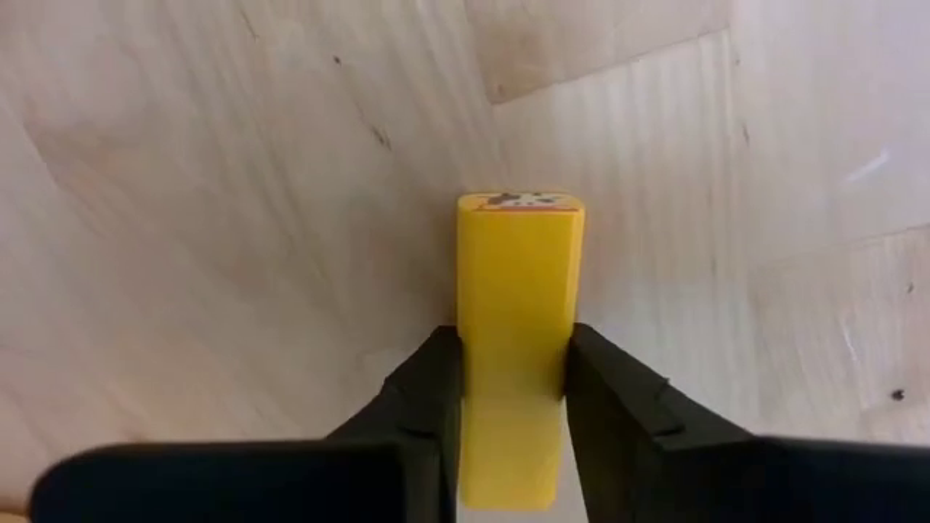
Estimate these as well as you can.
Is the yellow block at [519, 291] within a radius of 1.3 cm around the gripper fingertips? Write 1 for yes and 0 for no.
0

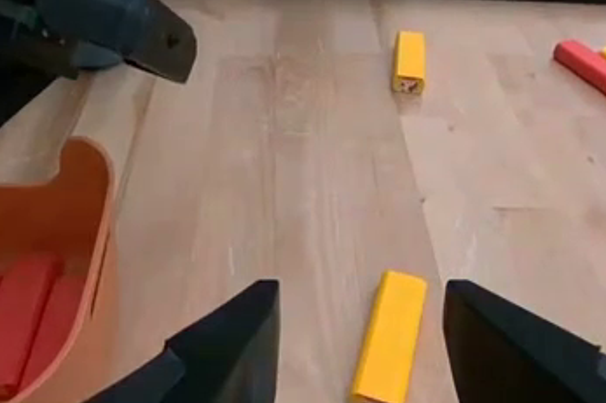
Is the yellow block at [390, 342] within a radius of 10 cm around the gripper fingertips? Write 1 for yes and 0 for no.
0

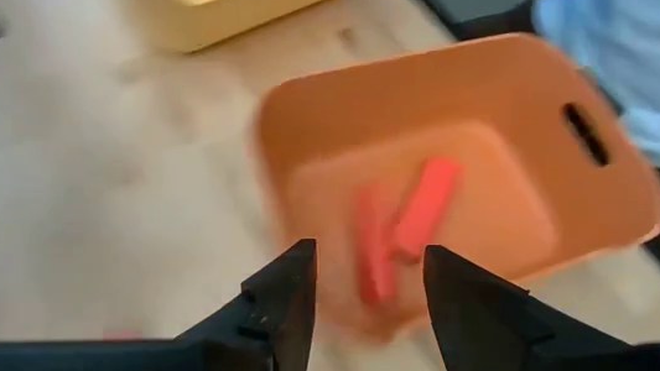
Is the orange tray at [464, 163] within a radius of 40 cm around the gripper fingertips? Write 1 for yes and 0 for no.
1

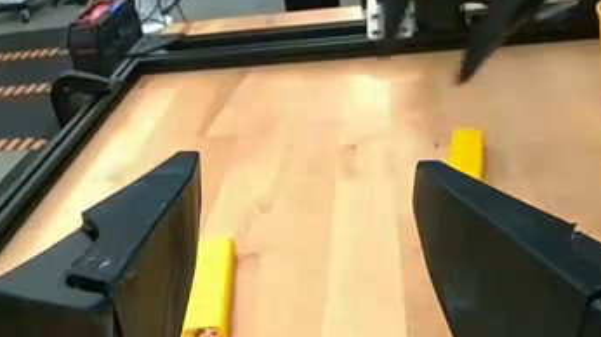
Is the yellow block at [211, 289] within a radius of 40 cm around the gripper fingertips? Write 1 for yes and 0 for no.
1

